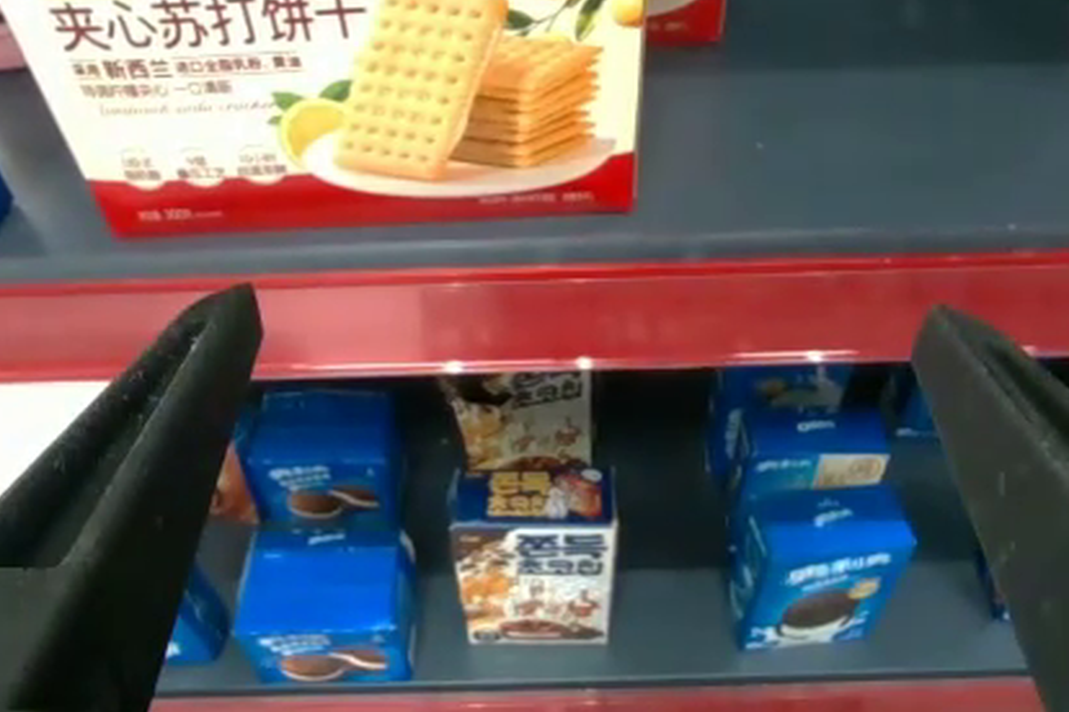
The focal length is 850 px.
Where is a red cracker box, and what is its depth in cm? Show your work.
Position in the image: (321, 60)
Edge pixels: (32, 67), (639, 67)
Apparent size = 639 - 32 = 607 px
True size ~ 20.0 cm
Depth = focal length * true size / apparent size = 850 * 20.0 / 607 = 28.0 cm
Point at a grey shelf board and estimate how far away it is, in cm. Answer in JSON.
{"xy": [928, 107], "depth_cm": 36.0}
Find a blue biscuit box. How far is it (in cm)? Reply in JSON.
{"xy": [824, 545], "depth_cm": 58.5}
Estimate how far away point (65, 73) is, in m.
0.276
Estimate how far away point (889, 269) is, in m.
0.303
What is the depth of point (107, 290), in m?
0.318
